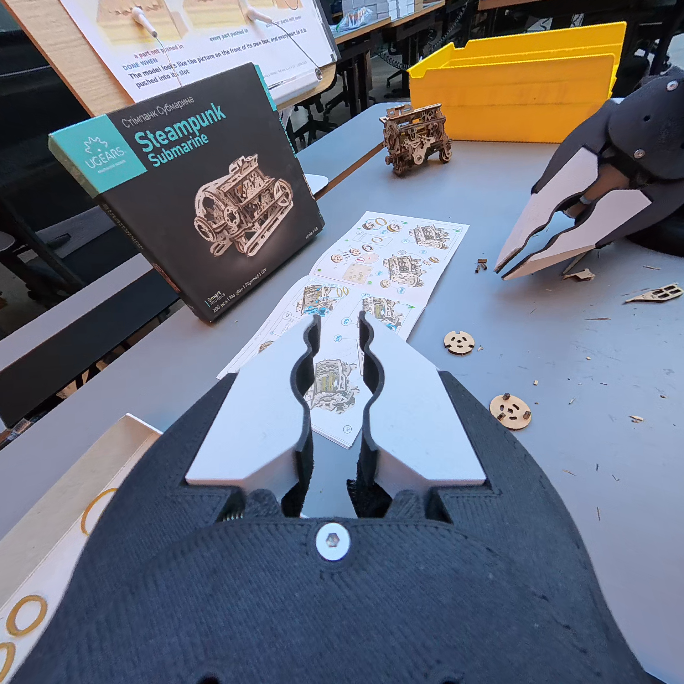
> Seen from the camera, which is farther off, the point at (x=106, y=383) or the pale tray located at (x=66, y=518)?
the point at (x=106, y=383)
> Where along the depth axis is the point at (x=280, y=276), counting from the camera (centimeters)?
34.6 centimeters
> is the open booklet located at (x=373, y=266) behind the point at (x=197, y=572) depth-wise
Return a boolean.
true
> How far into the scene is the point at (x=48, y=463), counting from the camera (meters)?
0.235 meters
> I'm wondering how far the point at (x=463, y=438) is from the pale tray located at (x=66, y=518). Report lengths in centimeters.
26.9 centimeters
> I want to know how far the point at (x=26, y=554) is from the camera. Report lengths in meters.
0.180 meters
